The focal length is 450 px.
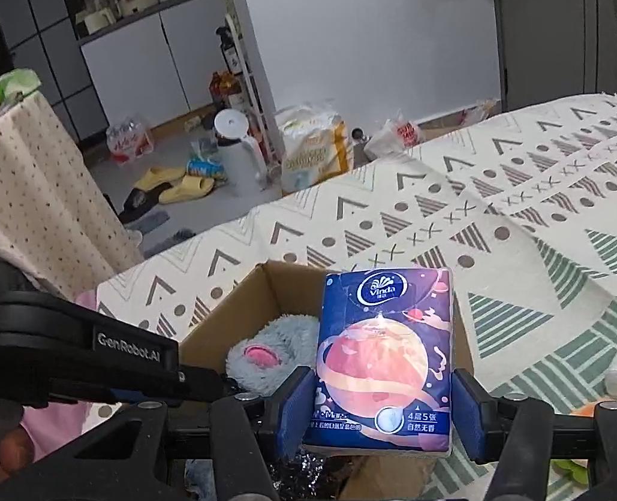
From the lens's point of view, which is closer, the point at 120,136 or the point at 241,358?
the point at 241,358

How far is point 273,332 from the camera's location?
312 millimetres

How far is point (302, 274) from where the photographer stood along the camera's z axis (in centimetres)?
31.4

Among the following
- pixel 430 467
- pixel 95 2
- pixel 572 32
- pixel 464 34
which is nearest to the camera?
pixel 430 467

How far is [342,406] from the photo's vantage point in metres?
0.129

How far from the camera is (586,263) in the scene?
350 mm

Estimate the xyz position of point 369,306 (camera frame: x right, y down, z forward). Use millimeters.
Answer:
(20, 19, 149)

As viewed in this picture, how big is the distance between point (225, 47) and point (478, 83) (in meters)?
0.991

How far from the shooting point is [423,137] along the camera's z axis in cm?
151.2

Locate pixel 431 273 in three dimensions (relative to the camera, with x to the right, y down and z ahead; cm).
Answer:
(4.2, 0.8, 14.8)

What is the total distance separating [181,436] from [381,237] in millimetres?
404

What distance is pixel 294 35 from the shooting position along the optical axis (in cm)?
131.3

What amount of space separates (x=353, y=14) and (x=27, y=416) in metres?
1.394

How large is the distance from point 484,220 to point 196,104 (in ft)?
7.753

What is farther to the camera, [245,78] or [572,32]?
[245,78]

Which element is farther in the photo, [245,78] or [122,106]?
[122,106]

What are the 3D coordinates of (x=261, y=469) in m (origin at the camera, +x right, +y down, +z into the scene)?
(-0.009, 0.035, 0.067)

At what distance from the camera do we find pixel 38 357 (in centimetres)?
11.5

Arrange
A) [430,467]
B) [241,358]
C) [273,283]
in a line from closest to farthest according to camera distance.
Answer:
[430,467]
[241,358]
[273,283]

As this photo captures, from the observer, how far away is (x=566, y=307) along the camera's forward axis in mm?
316

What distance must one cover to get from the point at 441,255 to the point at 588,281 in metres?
0.149

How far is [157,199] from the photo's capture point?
1779 mm

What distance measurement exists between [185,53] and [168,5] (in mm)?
308
